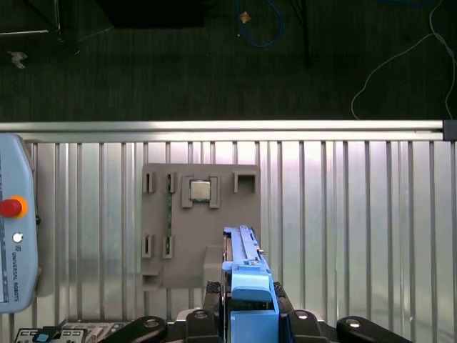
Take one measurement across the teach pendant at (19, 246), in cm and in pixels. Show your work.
True size ≈ 28.5 cm
Edges: (19, 136), (19, 311)
Apparent size = 311 − 136 = 175 px
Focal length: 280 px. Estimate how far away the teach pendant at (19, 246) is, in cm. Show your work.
Distance from the camera = focal length × true size / apparent size = 280 × 28.5 / 175 = 45.6 cm
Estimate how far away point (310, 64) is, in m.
1.331
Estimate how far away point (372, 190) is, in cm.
50.7
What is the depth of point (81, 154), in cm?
50.1
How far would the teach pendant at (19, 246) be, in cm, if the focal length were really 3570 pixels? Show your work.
Distance from the camera = focal length × true size / apparent size = 3570 × 28.5 / 175 = 581.4 cm
